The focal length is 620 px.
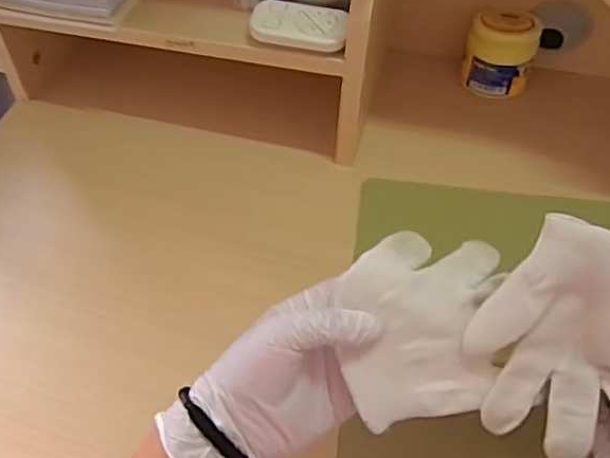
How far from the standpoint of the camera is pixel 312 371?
377 mm

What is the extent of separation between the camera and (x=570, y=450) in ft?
1.225

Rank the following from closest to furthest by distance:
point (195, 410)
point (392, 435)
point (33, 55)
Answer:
point (195, 410) → point (392, 435) → point (33, 55)

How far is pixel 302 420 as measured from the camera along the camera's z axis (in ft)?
1.219

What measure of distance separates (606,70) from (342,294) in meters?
0.411

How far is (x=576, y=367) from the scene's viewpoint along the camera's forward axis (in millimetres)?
369

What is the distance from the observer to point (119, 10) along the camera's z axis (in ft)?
1.670

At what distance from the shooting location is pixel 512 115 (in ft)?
2.189

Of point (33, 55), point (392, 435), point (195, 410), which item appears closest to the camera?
point (195, 410)

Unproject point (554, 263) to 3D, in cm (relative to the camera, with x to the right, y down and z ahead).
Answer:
(12.8, 1.6, 35.2)

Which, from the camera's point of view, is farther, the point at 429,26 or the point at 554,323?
the point at 429,26

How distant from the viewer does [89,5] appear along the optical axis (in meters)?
0.505

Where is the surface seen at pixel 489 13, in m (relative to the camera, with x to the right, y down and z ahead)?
(0.174, -0.208, 0.609)

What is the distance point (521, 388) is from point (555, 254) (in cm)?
7.8

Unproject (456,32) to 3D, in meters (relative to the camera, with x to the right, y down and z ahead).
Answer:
(0.148, -0.197, 0.628)

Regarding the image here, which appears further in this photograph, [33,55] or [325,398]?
[33,55]

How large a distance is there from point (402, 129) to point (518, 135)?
11.5 centimetres

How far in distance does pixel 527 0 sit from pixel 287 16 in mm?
256

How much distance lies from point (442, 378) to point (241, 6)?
0.344 m

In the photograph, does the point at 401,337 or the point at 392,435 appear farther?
the point at 392,435

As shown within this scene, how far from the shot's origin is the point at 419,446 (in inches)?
16.88

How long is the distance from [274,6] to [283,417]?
0.311 metres

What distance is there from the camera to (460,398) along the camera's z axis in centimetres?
37.1
